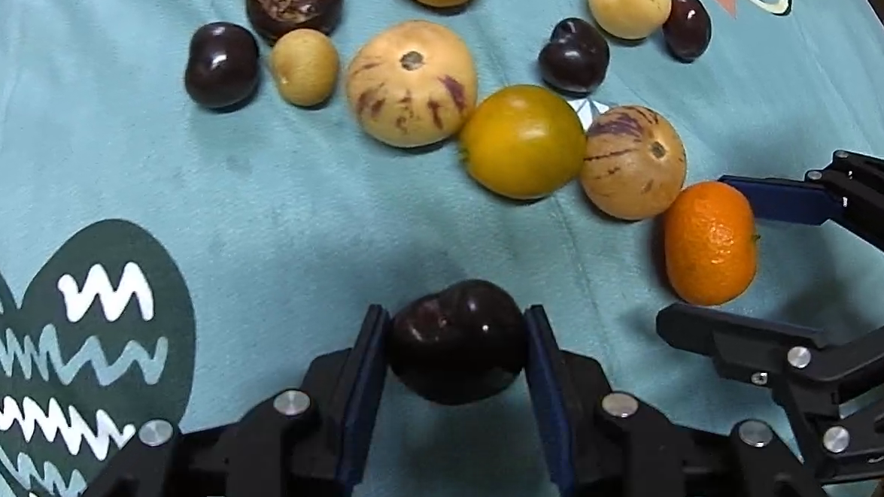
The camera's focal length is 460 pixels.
<question>How much jaw opening does the dark plum @ (x=457, y=352) require?</question>
<answer>1.4 inches.</answer>
<question>Calculate the distance from the desk @ (x=77, y=142) to the small brown fruit @ (x=302, y=67).</question>
<answer>4.1 inches.</answer>
<question>How far would I have to move to get from the orange @ (x=710, y=241) to the dark plum @ (x=457, y=352) in a straight line?</question>
<answer>3.7 inches.</answer>
